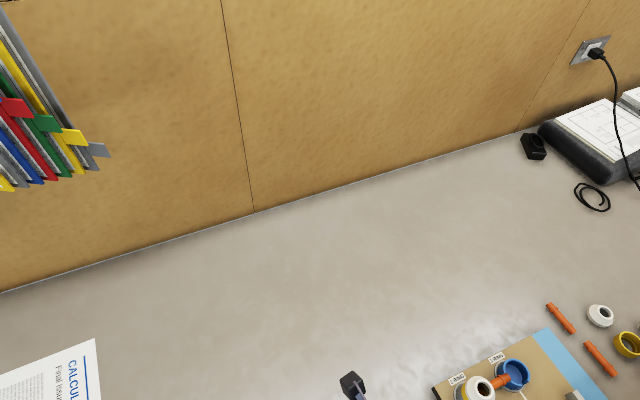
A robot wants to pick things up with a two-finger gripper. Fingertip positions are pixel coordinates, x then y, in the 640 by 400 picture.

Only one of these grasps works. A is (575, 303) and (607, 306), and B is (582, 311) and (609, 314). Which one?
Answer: B

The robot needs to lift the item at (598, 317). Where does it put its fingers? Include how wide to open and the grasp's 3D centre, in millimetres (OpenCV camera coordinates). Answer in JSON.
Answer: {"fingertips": [[584, 303], [611, 331]], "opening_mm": 72, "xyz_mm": [631, 266, 838]}

